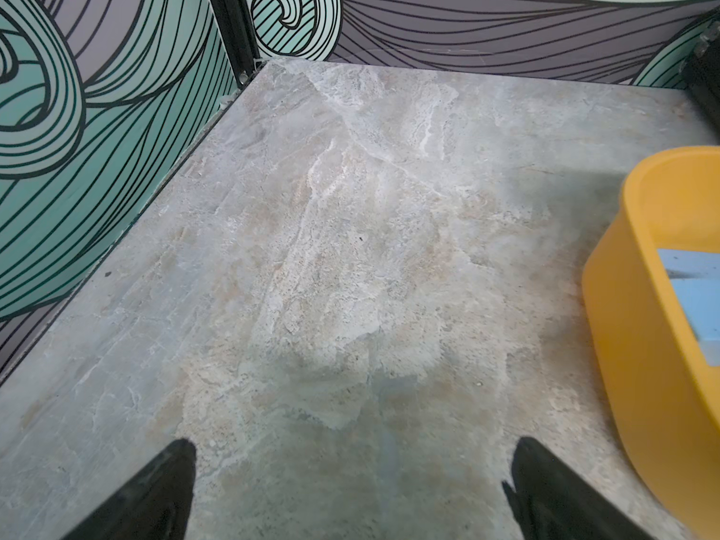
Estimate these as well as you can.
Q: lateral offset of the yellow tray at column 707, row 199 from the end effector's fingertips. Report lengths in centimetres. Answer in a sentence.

For the fingers to line up with the yellow tray at column 707, row 199, the hand should shift 18.7cm to the right.

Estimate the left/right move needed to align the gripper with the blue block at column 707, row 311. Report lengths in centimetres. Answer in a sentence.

To be in line with the blue block at column 707, row 311, the fingertips should slide 16.4cm to the right.

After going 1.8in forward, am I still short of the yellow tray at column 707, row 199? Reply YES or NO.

YES

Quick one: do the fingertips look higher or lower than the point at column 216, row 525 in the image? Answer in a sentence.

The fingertips are higher in the image.

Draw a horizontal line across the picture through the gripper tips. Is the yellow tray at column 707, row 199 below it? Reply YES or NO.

NO.

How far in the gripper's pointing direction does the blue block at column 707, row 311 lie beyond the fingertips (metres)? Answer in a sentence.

The forward distance from the fingertips along the approach axis to the blue block at column 707, row 311 is 0.060m.

